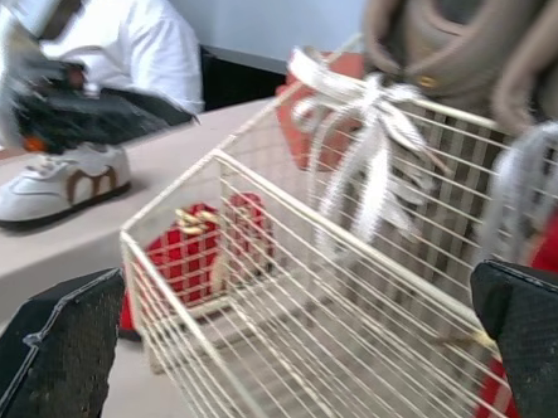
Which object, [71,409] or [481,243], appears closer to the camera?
[71,409]

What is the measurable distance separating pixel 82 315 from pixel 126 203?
0.46m

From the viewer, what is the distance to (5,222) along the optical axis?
1.594ft

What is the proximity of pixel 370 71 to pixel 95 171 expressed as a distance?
0.34 metres

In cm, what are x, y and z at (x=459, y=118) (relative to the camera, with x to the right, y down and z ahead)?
(8.2, -4.1, 22.9)

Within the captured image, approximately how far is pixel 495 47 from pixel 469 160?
0.167ft

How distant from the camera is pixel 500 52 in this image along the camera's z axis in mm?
204

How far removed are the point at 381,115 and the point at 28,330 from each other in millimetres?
214

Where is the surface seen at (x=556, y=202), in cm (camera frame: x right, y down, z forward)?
(10.2, -0.2, 18.4)

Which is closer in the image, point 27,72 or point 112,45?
point 27,72

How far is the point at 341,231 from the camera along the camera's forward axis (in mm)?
206

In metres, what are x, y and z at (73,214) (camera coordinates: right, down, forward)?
(-0.213, 0.006, 0.499)

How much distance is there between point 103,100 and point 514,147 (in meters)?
0.23

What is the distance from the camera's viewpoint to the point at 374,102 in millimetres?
252

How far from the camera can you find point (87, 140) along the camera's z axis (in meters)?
0.30

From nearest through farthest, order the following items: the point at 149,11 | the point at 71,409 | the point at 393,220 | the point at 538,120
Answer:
the point at 71,409
the point at 538,120
the point at 393,220
the point at 149,11

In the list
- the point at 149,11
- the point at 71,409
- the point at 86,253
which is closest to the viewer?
the point at 71,409

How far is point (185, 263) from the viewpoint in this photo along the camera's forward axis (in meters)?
0.34

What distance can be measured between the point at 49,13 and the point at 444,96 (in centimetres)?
22.7

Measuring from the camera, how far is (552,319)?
3.05 inches

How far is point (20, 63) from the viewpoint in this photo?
0.969ft

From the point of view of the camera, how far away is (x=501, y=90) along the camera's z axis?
18.9 centimetres

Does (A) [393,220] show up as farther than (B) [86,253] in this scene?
No
